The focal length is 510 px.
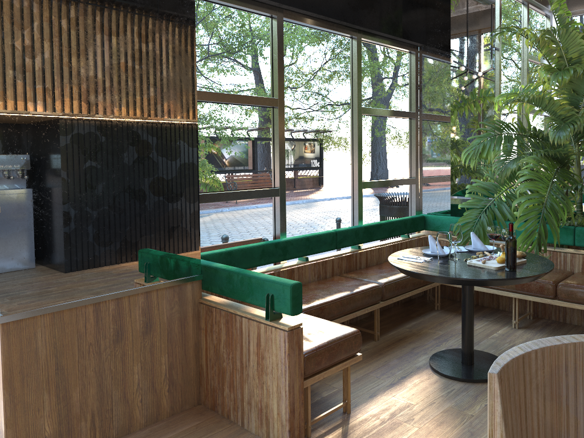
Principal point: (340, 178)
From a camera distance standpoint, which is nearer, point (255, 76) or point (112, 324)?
point (112, 324)

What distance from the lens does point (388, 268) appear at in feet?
14.7

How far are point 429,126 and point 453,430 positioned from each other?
129 inches

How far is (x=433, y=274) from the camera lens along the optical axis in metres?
3.07

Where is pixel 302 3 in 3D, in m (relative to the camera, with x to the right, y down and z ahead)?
(-0.30, -1.38, 3.99)

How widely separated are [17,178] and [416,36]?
3.96 m

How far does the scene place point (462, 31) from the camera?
5.32m

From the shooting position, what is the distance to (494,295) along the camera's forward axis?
15.8 ft

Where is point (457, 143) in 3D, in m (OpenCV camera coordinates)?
(1.23, -0.37, 5.31)

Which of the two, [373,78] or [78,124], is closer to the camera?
[78,124]

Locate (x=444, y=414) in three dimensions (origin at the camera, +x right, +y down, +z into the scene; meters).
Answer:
(0.60, 1.34, 2.88)

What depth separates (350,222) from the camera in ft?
15.5

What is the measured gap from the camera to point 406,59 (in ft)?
17.5

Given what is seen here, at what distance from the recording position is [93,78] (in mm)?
2528

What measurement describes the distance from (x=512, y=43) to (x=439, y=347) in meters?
5.06

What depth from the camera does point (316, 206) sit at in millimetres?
4372

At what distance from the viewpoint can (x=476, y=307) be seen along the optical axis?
192 inches

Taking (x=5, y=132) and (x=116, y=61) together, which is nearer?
(x=5, y=132)

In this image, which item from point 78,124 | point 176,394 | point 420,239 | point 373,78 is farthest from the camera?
point 420,239

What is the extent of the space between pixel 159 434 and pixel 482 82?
15.2 feet

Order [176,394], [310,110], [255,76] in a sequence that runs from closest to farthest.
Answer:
[176,394], [255,76], [310,110]

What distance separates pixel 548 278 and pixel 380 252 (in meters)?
1.47

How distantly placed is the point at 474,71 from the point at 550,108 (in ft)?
3.22
